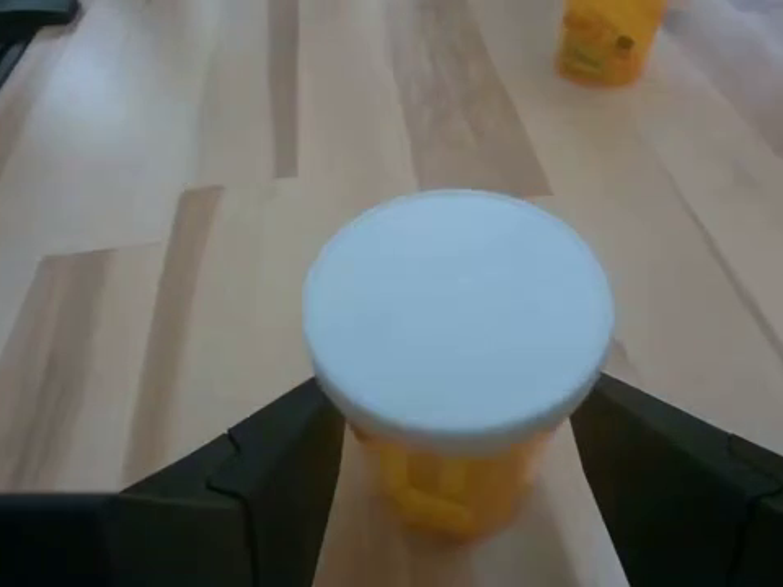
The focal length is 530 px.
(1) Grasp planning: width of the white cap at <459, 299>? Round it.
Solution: 4 centimetres.
